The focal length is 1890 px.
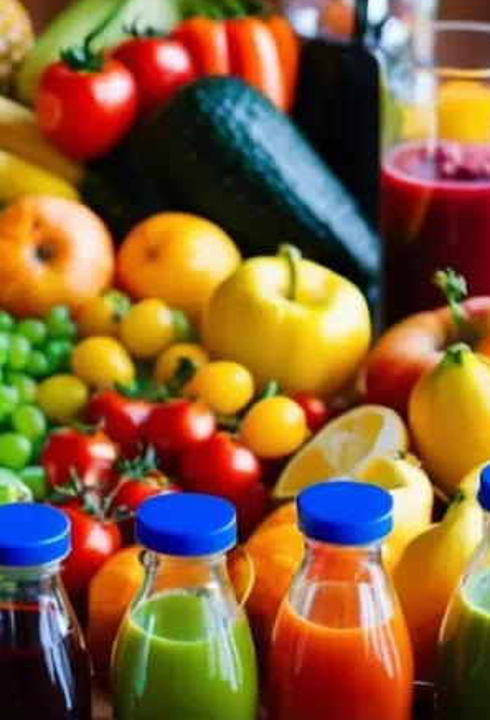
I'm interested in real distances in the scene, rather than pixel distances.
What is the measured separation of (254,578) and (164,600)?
0.21 m

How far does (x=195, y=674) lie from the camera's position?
3.28 feet

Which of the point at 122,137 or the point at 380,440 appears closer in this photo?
the point at 380,440

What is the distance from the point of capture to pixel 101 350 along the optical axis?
1538 mm

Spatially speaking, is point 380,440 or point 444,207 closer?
point 380,440

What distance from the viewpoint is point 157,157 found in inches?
68.8

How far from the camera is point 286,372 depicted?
153 cm

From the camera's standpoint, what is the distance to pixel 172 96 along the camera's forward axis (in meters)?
1.77

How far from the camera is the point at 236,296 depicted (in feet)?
5.05

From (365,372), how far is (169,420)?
0.72 feet

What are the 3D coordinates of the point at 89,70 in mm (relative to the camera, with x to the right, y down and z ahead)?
(-144, -269, 1753)

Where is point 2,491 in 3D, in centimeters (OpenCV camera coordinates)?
(-16, 9, 127)

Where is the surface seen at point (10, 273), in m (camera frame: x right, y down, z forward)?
(-0.20, -0.07, 1.63)

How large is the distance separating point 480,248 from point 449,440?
340 millimetres

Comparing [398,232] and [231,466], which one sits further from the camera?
[398,232]

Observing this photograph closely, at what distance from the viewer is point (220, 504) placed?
99 cm

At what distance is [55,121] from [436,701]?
85cm

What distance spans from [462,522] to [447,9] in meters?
2.33

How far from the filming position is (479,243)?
1.65m

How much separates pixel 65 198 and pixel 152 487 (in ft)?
1.63

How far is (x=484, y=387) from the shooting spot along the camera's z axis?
135 cm

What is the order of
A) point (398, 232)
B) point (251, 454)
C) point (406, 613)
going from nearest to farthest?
point (406, 613) → point (251, 454) → point (398, 232)

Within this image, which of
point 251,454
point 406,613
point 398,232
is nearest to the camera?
point 406,613
